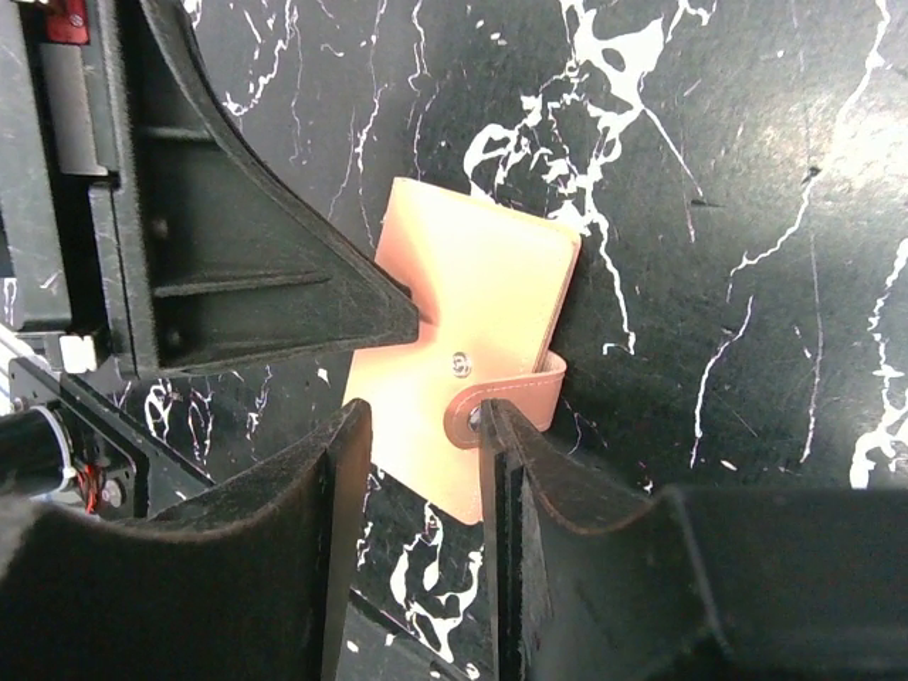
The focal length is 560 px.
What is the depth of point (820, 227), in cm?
14.3
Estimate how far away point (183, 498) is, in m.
0.351
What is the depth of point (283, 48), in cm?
23.9
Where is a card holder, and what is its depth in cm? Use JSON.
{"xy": [487, 268], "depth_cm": 17.8}
